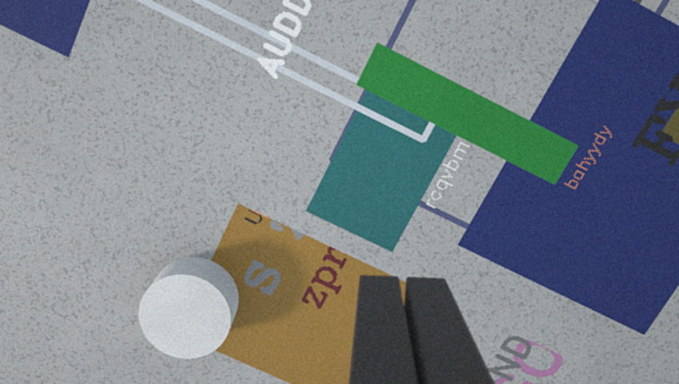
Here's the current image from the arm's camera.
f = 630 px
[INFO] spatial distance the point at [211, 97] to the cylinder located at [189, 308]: 9.0 centimetres.
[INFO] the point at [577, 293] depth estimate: 28.6 centimetres.
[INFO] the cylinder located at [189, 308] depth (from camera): 26.7 centimetres.
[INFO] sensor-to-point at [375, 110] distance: 26.5 centimetres.
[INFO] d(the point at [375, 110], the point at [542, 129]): 7.1 centimetres.
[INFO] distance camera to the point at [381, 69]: 26.1 centimetres.
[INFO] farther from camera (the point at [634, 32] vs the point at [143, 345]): The point at [143, 345].
